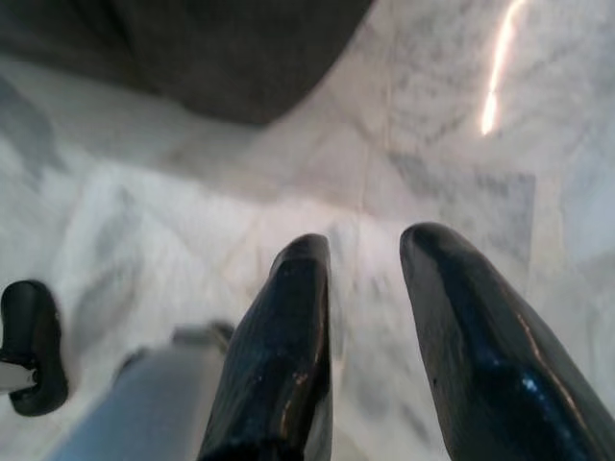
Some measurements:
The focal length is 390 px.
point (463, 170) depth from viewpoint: 70 cm
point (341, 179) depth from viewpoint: 66 cm
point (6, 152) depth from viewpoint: 58 cm
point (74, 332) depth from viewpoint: 59 cm
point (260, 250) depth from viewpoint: 63 cm
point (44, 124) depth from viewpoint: 59 cm
